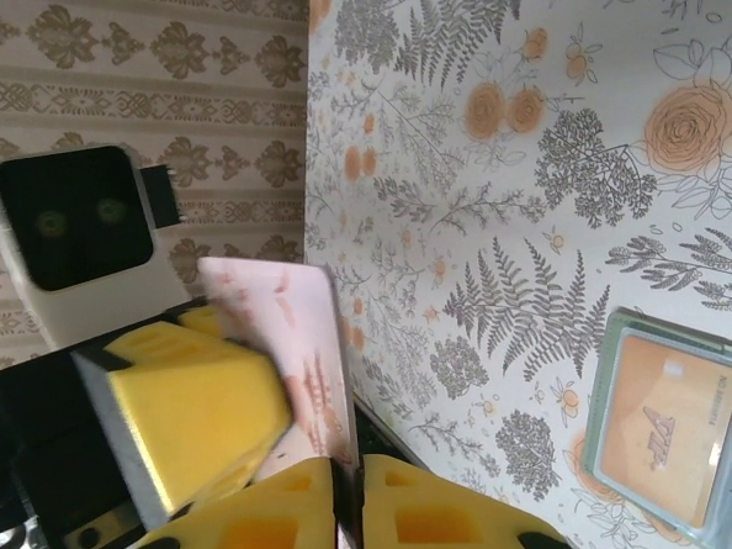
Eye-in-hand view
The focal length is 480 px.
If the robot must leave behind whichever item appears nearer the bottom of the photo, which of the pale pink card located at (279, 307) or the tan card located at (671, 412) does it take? the pale pink card
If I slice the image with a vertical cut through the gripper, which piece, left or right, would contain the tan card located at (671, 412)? right
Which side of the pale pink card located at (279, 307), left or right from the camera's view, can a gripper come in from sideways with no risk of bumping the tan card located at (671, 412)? left
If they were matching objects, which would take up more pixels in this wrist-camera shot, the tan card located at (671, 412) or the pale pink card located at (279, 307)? the pale pink card
